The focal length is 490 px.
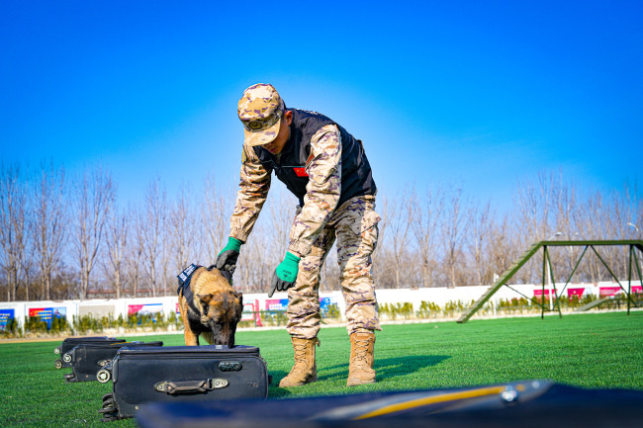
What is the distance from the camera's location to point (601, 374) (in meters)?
2.94

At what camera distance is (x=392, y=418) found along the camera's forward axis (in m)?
0.67

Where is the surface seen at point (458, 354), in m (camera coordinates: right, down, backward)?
(1.36, 1.40, -4.91)

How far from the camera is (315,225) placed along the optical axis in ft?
10.0

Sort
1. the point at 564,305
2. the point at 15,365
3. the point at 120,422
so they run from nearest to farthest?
the point at 120,422, the point at 15,365, the point at 564,305

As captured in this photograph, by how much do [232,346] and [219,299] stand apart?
128cm

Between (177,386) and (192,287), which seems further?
(192,287)

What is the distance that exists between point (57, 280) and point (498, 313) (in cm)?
3437

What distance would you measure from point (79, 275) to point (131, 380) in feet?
116

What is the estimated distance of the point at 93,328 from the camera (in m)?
18.9

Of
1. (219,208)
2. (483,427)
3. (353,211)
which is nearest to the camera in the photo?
(483,427)

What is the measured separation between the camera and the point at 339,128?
3451 millimetres

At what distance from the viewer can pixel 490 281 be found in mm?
47625

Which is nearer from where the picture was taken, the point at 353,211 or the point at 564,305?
the point at 353,211

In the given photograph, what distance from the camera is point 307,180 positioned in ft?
11.7

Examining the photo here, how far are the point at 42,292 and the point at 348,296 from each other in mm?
37195

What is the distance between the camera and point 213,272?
4.43 m

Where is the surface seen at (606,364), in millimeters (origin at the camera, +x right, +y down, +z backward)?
(1994, 1050, -3451)

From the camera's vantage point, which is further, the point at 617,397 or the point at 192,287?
the point at 192,287

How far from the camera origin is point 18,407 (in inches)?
110

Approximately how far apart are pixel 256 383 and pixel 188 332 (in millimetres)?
1916

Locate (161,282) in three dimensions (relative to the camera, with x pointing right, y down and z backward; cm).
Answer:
(-1295, 553, -4003)

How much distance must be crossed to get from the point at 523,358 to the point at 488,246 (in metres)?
41.9
